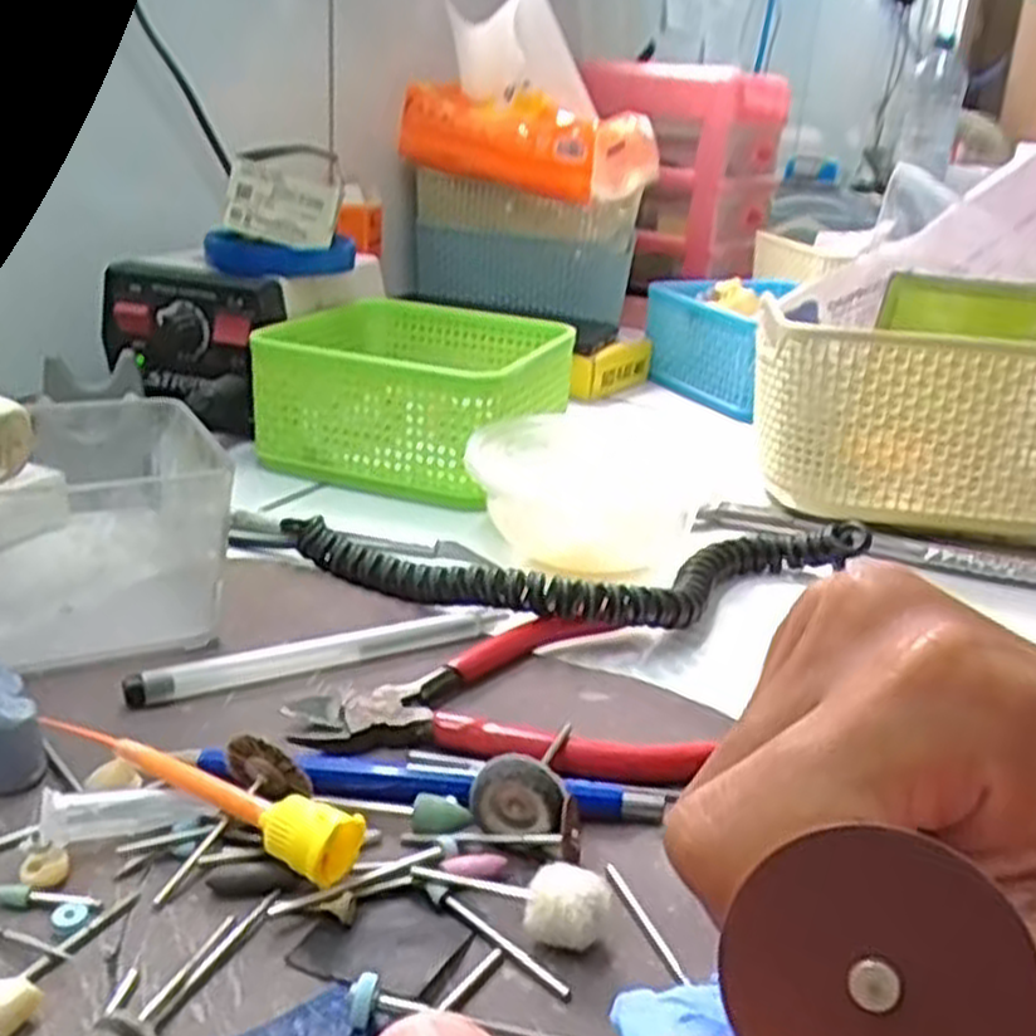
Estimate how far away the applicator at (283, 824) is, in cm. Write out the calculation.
Edges: (38, 719), (367, 829)
True size ~ 8.5 cm
Apparent size = sqrt((367 - 38)**2 + (829 - 719)**2) = 347 px
Focal length ~ 1010 px
Depth = focal length * true size / apparent size = 1010 * 8.5 / 347 = 24.7 cm
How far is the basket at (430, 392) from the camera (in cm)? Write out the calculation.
Edges: (250, 357), (568, 402)
True size ~ 16.6 cm
Apparent size = sqrt((568 - 250)**2 + (402 - 357)**2) = 321 px
Depth = focal length * true size / apparent size = 1010 * 16.6 / 321 = 52.2 cm
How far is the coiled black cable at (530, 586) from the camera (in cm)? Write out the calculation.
Edges: (288, 542), (867, 549)
True size ~ 21.6 cm
Apparent size = sqrt((867 - 288)**2 + (549 - 542)**2) = 579 px
Depth = focal length * true size / apparent size = 1010 * 21.6 / 579 = 37.7 cm
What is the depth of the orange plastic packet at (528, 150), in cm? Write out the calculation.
Edges: (400, 113), (658, 173)
True size ~ 18.8 cm
Apparent size = sqrt((658 - 400)**2 + (173 - 113)**2) = 265 px
Depth = focal length * true size / apparent size = 1010 * 18.8 / 265 = 71.7 cm
